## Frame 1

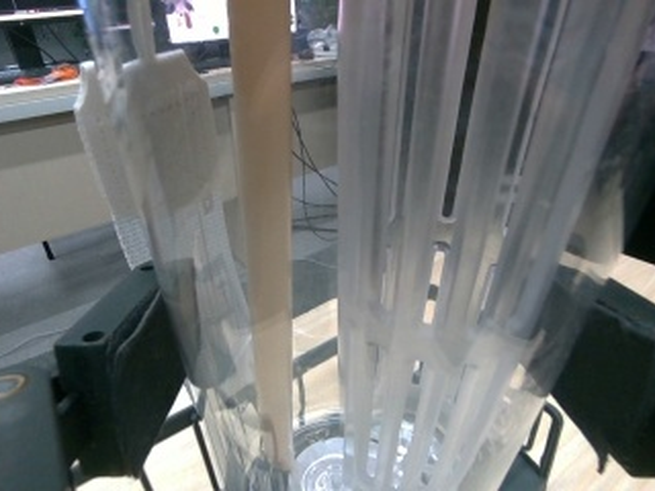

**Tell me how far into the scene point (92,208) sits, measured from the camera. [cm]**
138.5 cm

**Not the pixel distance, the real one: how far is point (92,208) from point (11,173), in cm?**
23.5 cm

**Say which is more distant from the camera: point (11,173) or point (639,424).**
point (11,173)

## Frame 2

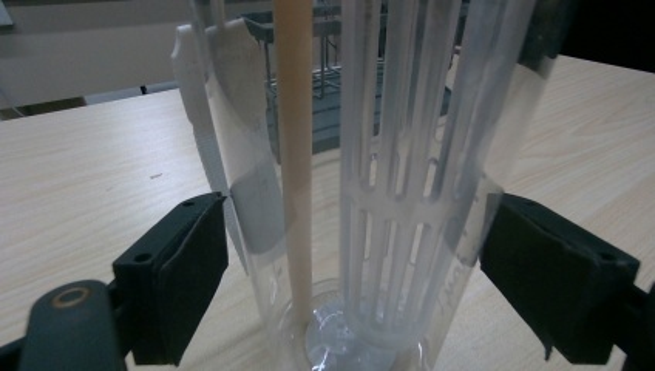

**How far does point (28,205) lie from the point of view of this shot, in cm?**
23.0 cm

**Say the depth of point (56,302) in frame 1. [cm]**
158.0 cm

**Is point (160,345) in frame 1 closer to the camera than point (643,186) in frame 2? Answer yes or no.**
yes

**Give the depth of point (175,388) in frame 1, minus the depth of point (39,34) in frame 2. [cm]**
-111.0 cm

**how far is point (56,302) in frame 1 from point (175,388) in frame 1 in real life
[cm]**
177.6 cm

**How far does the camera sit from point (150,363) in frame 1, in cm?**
7.7 cm

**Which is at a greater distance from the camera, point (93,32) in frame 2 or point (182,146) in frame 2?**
point (93,32) in frame 2

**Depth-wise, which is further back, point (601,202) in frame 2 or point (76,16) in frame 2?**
point (76,16) in frame 2

